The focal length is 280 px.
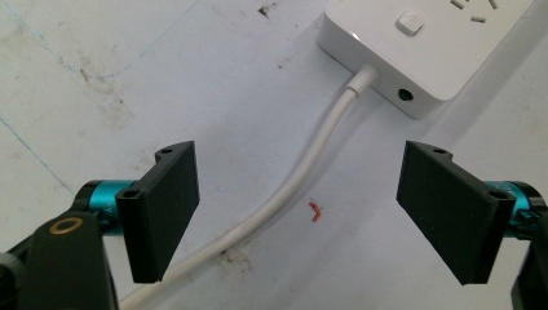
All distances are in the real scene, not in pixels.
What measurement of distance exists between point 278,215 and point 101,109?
0.433ft

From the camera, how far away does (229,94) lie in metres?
0.18

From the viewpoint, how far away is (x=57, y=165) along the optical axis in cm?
17.3

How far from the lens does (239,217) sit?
0.16 metres

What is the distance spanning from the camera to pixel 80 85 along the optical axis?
18.3 centimetres

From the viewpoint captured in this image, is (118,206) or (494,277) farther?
(494,277)

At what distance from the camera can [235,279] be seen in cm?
15.7

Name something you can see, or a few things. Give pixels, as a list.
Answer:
- smooth white round cord (304, 177)

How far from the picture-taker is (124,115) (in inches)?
7.01

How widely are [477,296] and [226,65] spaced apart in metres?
0.20

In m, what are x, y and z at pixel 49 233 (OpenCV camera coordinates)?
(-0.050, 0.017, 0.062)

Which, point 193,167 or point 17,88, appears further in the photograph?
point 17,88

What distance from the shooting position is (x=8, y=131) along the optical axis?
17.9 cm

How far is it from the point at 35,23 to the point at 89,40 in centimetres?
4.3

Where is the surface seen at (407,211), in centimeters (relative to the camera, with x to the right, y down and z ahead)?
(5.0, 2.1, 10.4)

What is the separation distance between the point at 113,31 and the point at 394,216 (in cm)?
21.8

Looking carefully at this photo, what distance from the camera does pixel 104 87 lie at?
182 mm
